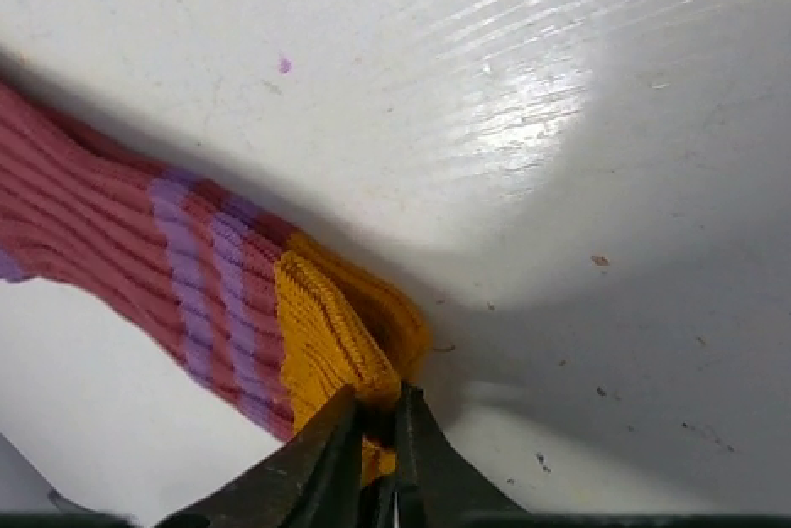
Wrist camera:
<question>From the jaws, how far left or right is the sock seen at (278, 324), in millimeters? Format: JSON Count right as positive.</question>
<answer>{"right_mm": -25}</answer>
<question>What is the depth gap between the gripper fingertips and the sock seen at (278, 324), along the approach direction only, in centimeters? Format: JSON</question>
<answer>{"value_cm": 2.0}</answer>
